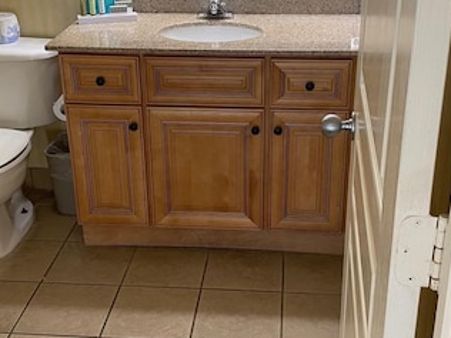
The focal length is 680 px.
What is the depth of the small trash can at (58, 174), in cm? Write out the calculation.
Edge pixels: (58, 133), (72, 216)
True span ≈ 36.4 cm
Span in pixels = sqrt((72 - 58)^2 + (216 - 133)^2) = 84 px
Depth = focal length * true span / span in pixels = 680 * 36.4 / 84 = 294.7 cm
